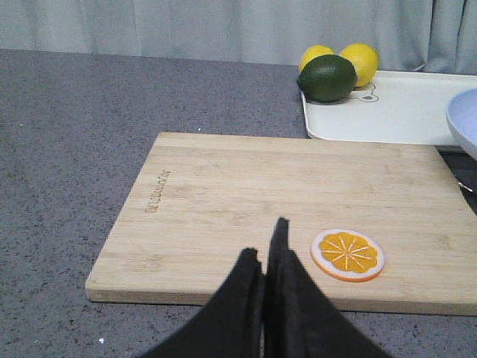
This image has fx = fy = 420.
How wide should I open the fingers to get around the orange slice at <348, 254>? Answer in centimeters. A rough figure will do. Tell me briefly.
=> The breadth of the orange slice at <348, 254> is about 6 centimeters.
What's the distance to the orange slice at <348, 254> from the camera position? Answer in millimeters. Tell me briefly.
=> The orange slice at <348, 254> appears at a camera distance of 331 millimeters.
